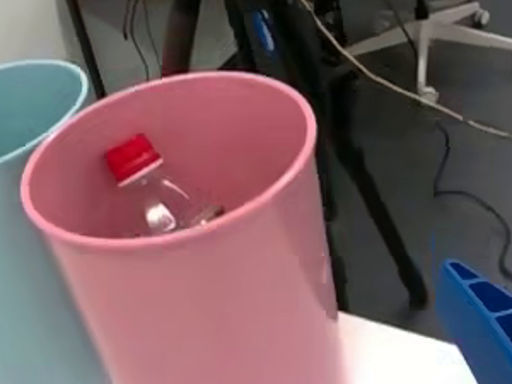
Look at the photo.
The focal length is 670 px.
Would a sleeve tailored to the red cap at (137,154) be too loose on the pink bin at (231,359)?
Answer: no
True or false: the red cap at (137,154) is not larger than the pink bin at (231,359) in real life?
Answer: true
